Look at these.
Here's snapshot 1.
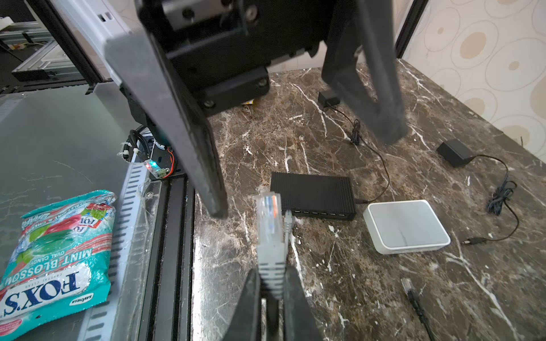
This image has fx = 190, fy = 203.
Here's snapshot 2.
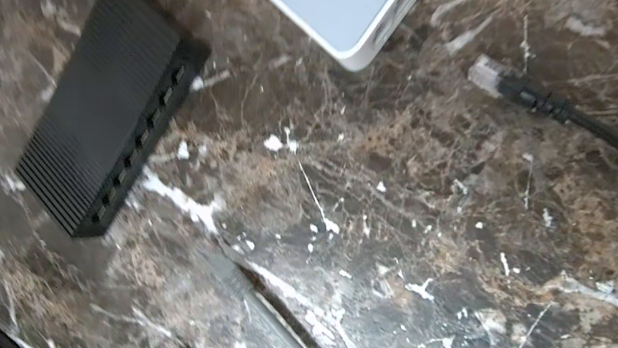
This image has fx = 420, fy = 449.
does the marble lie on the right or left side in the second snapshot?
right
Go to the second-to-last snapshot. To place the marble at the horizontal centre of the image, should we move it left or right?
left
